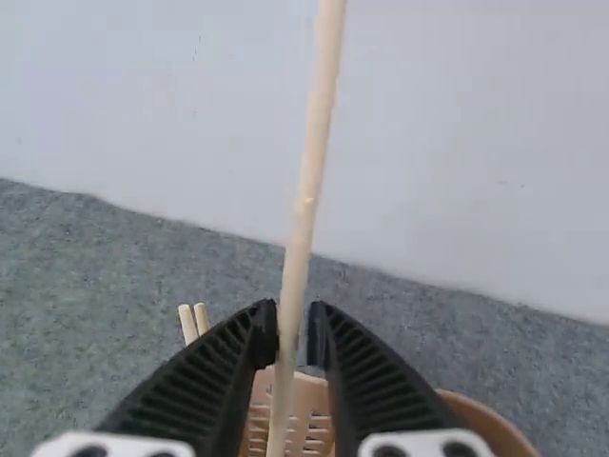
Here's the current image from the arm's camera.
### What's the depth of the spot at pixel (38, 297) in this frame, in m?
Around 0.358 m.

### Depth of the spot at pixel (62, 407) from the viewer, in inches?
The camera is 11.9 in from the spot at pixel (62, 407).

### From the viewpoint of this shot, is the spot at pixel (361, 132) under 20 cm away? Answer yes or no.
no

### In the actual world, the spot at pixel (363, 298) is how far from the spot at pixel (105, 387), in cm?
About 22.1 cm.

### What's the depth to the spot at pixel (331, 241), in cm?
The depth is 43.3 cm.

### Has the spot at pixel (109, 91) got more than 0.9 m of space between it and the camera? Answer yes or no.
no

